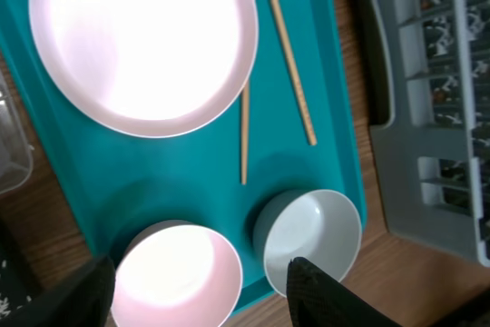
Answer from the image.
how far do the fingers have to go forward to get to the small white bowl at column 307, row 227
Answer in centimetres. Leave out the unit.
20.9
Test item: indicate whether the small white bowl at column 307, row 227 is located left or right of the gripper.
right
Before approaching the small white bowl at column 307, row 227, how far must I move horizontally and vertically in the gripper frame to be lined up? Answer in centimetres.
right 12.4, down 14.8
